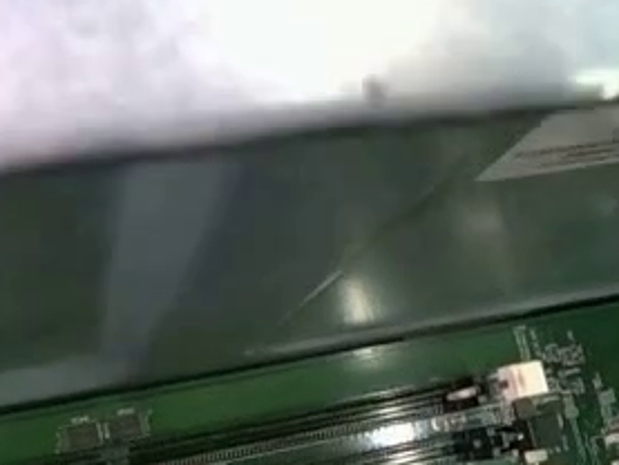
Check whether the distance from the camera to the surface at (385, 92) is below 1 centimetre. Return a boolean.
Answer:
false
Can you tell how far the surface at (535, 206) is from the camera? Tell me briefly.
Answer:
Roughly 10.1 centimetres from the viewpoint.
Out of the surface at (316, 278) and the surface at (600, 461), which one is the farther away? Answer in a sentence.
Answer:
That's the surface at (600, 461).
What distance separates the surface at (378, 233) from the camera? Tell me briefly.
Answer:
9.7 centimetres or so.
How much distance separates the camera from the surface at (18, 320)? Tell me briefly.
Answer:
Around 10.9 centimetres.
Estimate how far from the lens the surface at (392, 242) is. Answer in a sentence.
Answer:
It's about 10.3 centimetres away.
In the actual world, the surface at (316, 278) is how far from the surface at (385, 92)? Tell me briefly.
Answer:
Roughly 8.5 centimetres in a straight line.
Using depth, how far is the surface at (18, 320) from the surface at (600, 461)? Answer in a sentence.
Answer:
The distance is about 13.4 centimetres.
